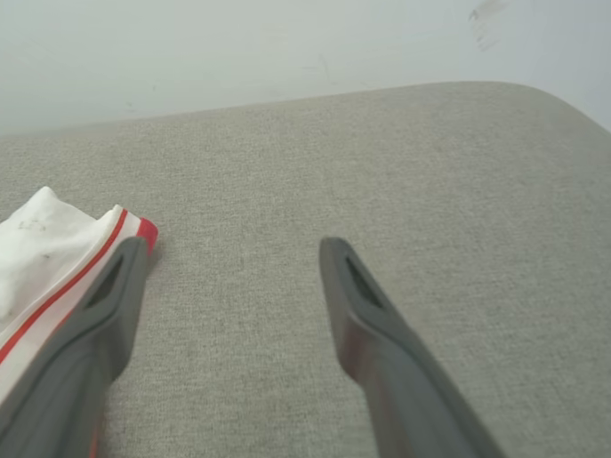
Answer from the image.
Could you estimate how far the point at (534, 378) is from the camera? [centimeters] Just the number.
21.8

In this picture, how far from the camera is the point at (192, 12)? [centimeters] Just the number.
51.0

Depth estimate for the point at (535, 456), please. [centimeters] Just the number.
19.3

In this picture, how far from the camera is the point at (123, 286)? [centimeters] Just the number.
8.4

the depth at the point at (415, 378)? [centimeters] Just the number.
7.7

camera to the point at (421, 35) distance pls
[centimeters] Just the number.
58.7

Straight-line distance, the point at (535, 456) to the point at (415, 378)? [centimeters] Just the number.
15.5

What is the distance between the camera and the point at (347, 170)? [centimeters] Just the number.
33.1

